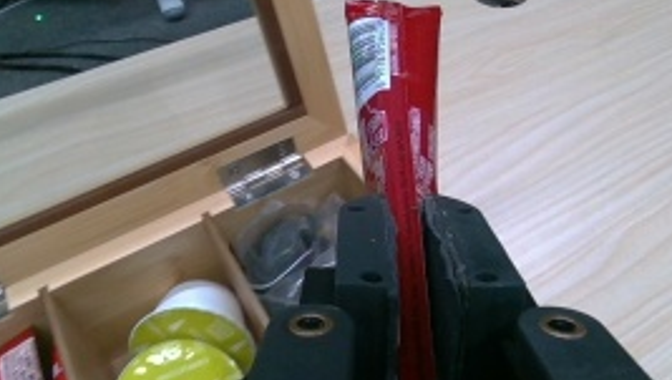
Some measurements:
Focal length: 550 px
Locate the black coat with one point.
not in the image
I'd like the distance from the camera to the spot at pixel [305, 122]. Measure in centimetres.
26.0 centimeters
